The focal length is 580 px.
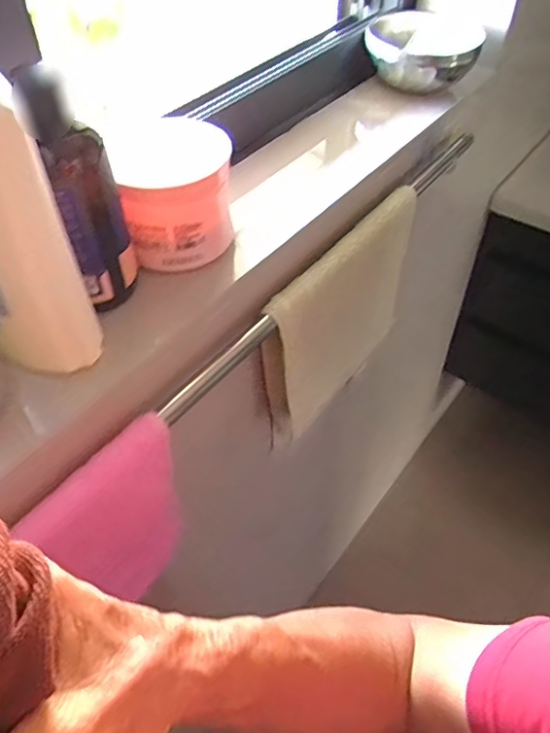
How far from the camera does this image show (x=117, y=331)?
48.9 centimetres

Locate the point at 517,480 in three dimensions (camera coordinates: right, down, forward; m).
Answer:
(0.637, 0.300, 1.518)

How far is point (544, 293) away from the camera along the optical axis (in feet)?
3.432

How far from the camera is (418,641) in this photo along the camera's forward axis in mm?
334

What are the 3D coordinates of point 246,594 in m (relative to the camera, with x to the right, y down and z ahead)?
(-0.082, 0.649, 1.645)

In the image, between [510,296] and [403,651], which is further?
[510,296]

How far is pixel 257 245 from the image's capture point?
1.241 meters

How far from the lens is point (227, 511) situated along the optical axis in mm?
1647

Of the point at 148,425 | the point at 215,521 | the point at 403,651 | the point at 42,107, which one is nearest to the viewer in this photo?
the point at 403,651

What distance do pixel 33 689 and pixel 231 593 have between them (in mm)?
1596

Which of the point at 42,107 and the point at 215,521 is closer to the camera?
the point at 42,107

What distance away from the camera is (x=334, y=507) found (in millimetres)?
1633

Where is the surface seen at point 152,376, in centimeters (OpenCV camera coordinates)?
(-11.1, 0.9, 52.2)

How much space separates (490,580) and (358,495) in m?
0.444

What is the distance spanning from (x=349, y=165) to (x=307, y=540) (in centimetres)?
111.7

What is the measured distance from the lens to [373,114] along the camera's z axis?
0.700 metres

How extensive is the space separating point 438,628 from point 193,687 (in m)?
0.193

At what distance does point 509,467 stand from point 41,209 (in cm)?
143.0

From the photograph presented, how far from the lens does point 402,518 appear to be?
5.360ft

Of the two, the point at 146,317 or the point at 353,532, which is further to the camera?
the point at 353,532

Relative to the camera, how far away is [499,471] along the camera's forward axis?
4.984 ft

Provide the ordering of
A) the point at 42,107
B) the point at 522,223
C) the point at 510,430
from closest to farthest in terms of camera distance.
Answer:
1. the point at 42,107
2. the point at 522,223
3. the point at 510,430

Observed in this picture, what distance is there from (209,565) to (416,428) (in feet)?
2.314
